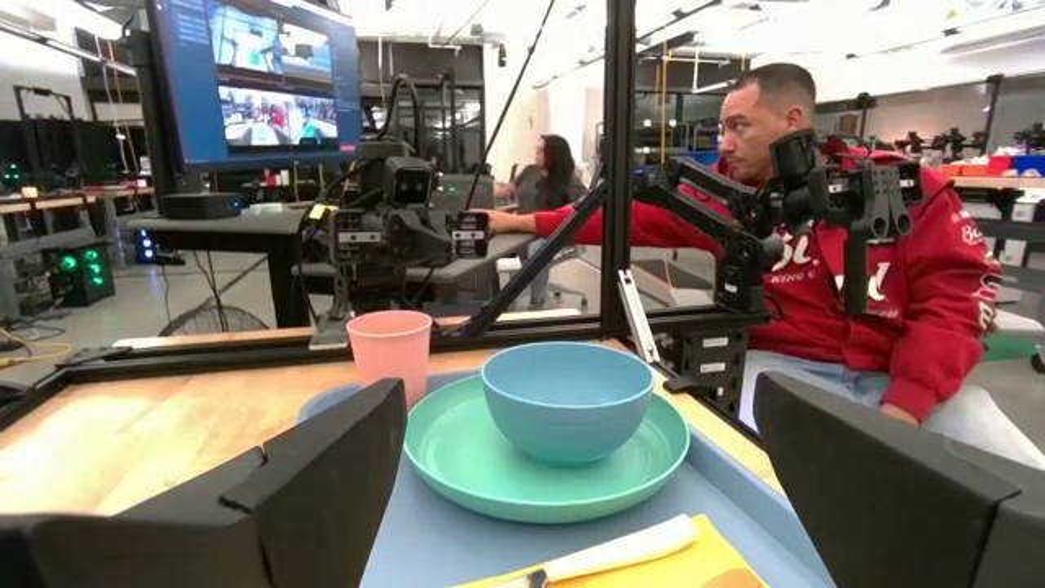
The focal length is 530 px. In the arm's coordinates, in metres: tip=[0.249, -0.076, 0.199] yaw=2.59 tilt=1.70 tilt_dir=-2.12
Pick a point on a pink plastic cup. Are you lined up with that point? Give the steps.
Pink plastic cup: at (389, 350)
Where the gripper would land if lowered straight down: below the image
Offset right in the image ≈ -0.142 m
Offset up in the image ≈ 0.374 m
Image right, in the arm's axes = (cos(yaw), sin(yaw)) = (cos(2.59), sin(2.59)) = (-0.852, 0.524)
Image up, in the arm's axes = (-sin(yaw), cos(yaw)) = (-0.524, -0.852)
Move = offset right × image right + offset up × image up = -0.142 × (-0.852, 0.524) + 0.374 × (-0.524, -0.852) = (-0.075, -0.393) m
Goal = tip + move = (0.249, -0.076) + (-0.075, -0.393) = (0.174, -0.469) m
Length of the move = √((-0.075)² + (-0.393)²) = 0.400 m
Lined up (within 0.02 m)? 0.400 ≥ 0.02, so no
